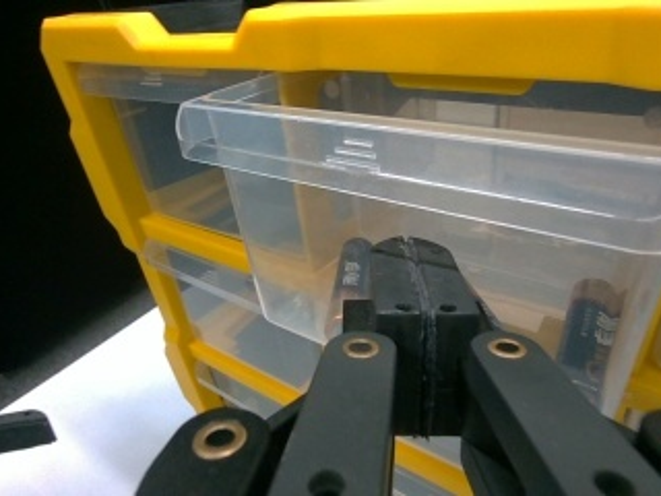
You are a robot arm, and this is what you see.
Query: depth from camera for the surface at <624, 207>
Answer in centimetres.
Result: Looks like 6.5 cm.
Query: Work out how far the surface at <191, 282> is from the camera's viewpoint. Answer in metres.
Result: Roughly 0.240 m from the viewpoint.
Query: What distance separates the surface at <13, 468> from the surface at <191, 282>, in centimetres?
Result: Somewhere around 28.6 cm.
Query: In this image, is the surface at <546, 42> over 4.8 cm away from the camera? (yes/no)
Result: yes
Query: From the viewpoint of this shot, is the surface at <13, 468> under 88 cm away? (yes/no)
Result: yes
